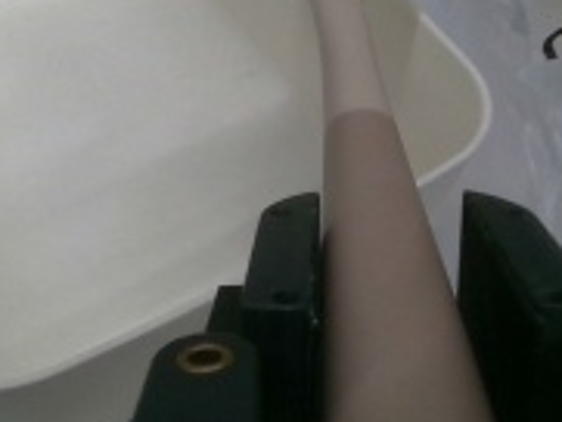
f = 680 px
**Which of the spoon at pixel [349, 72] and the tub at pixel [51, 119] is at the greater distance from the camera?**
the tub

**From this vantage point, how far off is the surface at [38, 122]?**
about 328 mm

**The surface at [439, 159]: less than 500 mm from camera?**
yes

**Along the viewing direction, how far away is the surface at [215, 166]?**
about 319 mm

